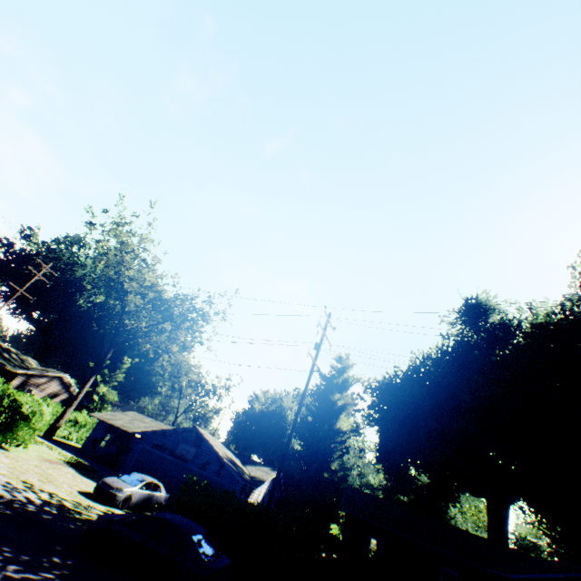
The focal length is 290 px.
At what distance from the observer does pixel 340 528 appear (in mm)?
50719

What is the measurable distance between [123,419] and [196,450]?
1510 cm

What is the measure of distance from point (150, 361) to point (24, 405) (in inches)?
2069

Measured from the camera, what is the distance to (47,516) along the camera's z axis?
34.8 ft

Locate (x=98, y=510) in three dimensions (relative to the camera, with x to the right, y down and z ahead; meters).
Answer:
(-9.18, 10.53, 13.89)

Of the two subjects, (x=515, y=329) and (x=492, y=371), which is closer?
(x=492, y=371)

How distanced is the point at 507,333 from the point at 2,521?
122 ft

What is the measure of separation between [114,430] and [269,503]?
29.3 m

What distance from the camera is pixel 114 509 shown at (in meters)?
15.3

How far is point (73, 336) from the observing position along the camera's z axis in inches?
2371

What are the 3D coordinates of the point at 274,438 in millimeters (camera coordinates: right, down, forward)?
(-2943, 27495, 53812)

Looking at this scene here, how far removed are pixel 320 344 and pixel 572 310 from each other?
26.7m

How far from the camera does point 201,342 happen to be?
44250mm

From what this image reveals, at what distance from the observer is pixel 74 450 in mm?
30391

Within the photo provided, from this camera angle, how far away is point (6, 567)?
6727mm

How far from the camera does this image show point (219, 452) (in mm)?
23578

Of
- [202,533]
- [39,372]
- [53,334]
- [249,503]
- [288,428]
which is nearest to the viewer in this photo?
[202,533]

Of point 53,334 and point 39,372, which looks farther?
point 53,334

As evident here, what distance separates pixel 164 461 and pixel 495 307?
3785 centimetres

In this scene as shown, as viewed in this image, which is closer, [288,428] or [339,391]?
[339,391]

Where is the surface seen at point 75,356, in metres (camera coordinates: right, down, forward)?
(-46.31, 14.20, 62.66)

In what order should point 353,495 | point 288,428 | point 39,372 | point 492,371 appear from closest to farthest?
point 492,371
point 353,495
point 39,372
point 288,428

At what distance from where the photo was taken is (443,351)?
82.8 feet
